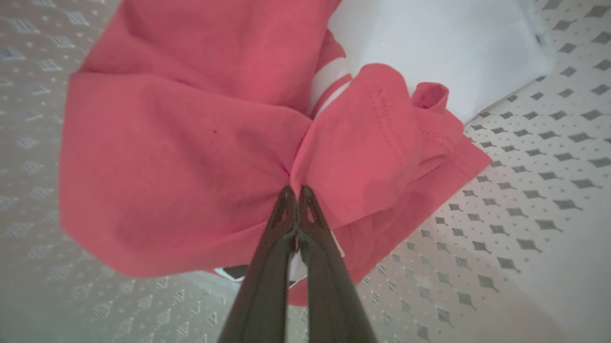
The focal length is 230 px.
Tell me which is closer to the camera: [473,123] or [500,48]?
[500,48]

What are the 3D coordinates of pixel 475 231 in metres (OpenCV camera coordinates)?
(0.098, 0.039, 0.130)

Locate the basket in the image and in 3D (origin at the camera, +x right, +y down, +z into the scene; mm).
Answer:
[525,200], at (117, 20, 118)

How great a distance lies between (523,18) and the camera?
0.130 m

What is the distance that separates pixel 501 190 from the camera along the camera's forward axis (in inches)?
5.22

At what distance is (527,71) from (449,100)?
49mm

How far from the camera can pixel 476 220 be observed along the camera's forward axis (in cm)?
13.3

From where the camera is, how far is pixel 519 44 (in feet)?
0.464

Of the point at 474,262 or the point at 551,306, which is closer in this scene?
the point at 551,306

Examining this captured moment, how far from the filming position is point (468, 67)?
155mm

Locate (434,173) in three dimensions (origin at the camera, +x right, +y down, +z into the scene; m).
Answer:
(0.089, 0.007, 0.157)

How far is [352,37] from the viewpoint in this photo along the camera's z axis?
14.4 cm

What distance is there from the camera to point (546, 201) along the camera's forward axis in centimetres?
10.9

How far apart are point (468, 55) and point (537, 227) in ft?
0.373

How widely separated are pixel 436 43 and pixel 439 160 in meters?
0.076

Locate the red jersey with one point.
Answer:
(191,157)

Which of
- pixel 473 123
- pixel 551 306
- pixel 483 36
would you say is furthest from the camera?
pixel 473 123

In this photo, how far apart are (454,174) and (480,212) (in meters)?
0.031

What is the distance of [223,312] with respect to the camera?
9.07 inches
